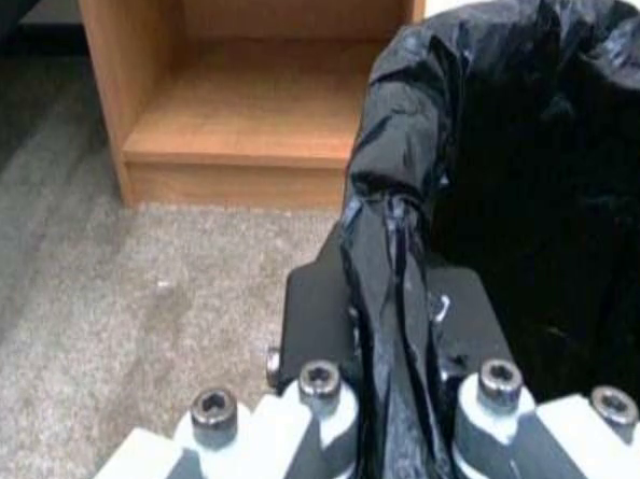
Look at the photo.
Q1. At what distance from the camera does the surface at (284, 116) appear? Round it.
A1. 0.75 metres

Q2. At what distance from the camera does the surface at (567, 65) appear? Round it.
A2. 0.17 metres

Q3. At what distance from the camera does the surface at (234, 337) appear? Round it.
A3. 0.59 metres

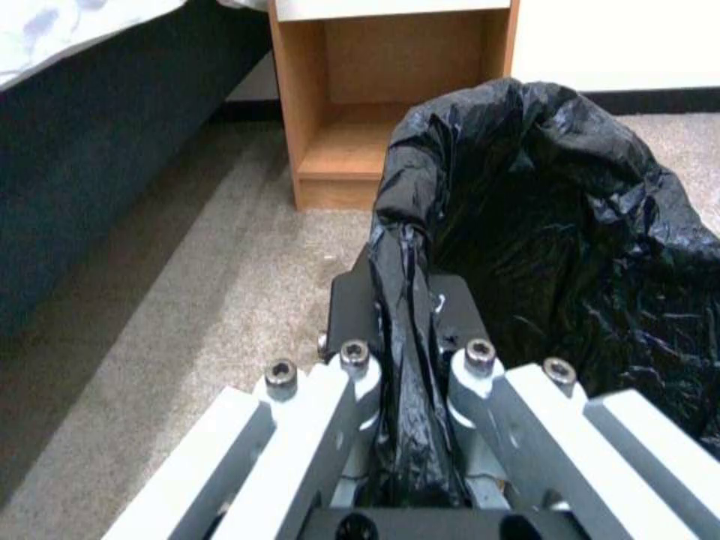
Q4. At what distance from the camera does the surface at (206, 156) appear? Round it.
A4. 0.98 metres

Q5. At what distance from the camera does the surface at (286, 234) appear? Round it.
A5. 0.73 metres

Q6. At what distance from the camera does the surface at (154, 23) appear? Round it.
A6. 0.46 metres

